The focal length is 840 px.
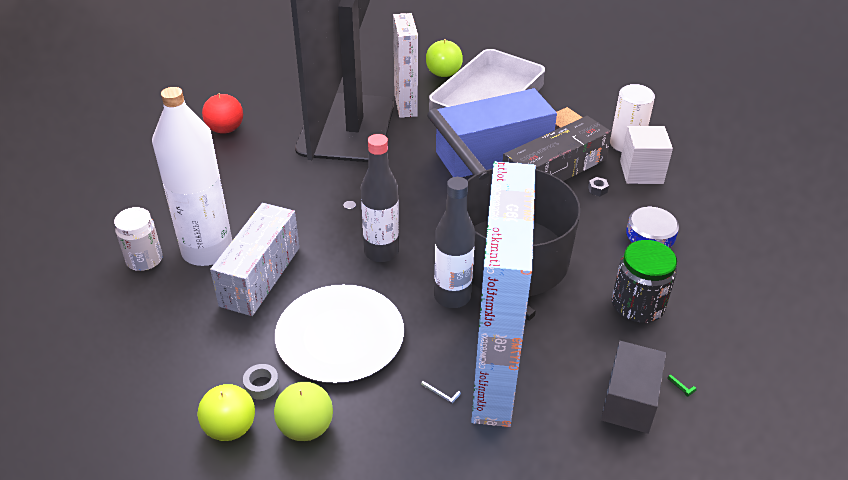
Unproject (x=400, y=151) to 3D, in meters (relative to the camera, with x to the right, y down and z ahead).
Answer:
(-0.046, -0.173, 1.637)

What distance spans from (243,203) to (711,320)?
2.721ft

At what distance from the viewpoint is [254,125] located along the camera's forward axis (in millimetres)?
1697

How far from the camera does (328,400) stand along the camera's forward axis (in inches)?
44.51

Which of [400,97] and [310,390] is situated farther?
[400,97]

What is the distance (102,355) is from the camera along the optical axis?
1254 mm

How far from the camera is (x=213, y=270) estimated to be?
127.1 cm

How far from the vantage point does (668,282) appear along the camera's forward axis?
1254mm

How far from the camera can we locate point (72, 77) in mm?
1823

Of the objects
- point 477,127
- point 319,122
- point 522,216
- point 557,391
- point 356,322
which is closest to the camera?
point 522,216

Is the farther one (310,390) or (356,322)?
(356,322)

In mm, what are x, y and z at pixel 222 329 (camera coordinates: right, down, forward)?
(-312, 139, 1294)

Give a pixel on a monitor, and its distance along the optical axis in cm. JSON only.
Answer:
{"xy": [322, 75], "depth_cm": 141.5}

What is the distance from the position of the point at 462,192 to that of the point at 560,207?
0.937 feet

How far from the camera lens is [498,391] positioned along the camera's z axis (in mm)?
1115

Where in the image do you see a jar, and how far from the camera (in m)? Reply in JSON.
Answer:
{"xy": [644, 281], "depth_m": 1.251}

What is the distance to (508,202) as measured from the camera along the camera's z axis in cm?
104.6

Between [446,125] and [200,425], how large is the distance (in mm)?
660

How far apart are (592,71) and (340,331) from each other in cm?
92.2
